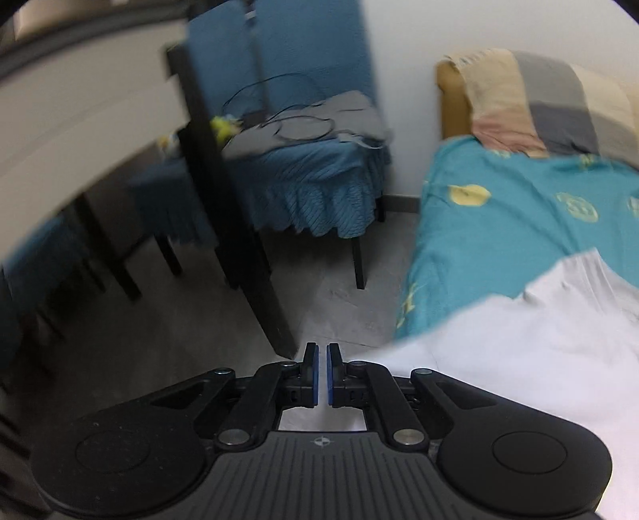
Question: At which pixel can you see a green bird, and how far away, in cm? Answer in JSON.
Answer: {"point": null, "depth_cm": null}

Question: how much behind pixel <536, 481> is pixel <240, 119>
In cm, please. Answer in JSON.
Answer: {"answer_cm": 74.6}

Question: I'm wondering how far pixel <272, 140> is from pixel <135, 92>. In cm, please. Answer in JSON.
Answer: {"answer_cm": 40.7}

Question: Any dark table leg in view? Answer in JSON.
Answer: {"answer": true}

